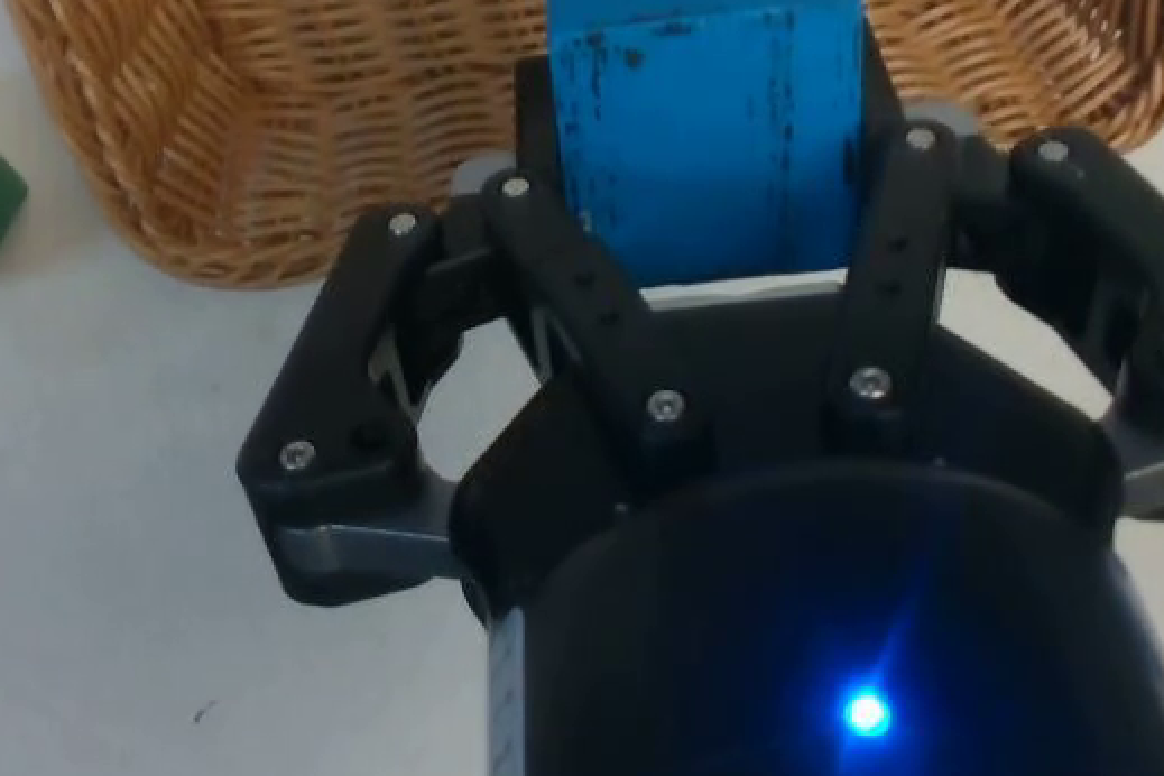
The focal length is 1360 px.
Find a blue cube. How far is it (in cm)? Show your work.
Location: (705, 28)
Opposite edges: (557, 110), (860, 77)
Size in the image = √((860 − 557)² + (110 − 77)²) = 305 px
Actual size ≈ 4.2 cm
Distance = focal length × actual size / size in the image = 1360 × 4.2 / 305 = 18.7 cm
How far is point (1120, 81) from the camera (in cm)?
37.1
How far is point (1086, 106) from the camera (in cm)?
37.3
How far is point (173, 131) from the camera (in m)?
0.38
